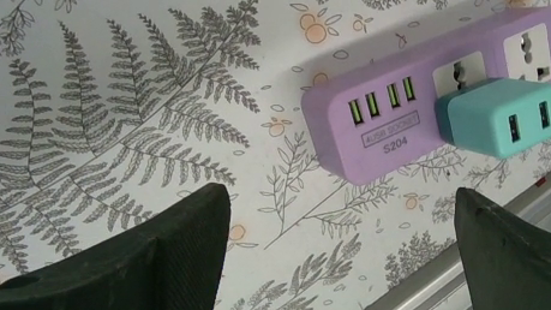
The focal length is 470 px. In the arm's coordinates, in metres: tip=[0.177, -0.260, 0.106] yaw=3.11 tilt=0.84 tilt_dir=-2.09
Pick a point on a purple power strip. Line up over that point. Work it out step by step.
Purple power strip: at (360, 147)
Spot straight below the gripper: (251, 147)
Offset right in the image ≈ 0.045 m
Offset up in the image ≈ 0.001 m
Image right, in the arm's axes = (cos(yaw), sin(yaw)) = (cos(3.11), sin(3.11)) = (-1.000, 0.032)
Image up, in the arm's axes = (-sin(yaw), cos(yaw)) = (-0.032, -1.000)
Move = offset right × image right + offset up × image up = 0.045 × (-1.000, 0.032) + 0.001 × (-0.032, -1.000) = (-0.045, 0.000) m
Goal = tip + move = (0.177, -0.260) + (-0.045, 0.000) = (0.132, -0.260) m
Length of the move = √((-0.045)² + 0.000²) = 0.045 m
Already lined up (within 0.02 m)? 0.045 ≥ 0.02, so no
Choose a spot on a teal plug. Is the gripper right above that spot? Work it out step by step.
Teal plug: at (497, 117)
Spot straight below the gripper: (251, 147)
Offset right in the image ≈ 0.087 m
Offset up in the image ≈ 0.018 m
Image right, in the arm's axes = (cos(yaw), sin(yaw)) = (cos(3.11), sin(3.11)) = (-1.000, 0.032)
Image up, in the arm's axes = (-sin(yaw), cos(yaw)) = (-0.032, -1.000)
Move = offset right × image right + offset up × image up = 0.087 × (-1.000, 0.032) + 0.018 × (-0.032, -1.000) = (-0.088, -0.015) m
Goal = tip + move = (0.177, -0.260) + (-0.088, -0.015) = (0.089, -0.275) m
Length of the move = √((-0.088)² + (-0.015)²) = 0.089 m
Lined up (within 0.02 m)? 0.089 ≥ 0.02, so no
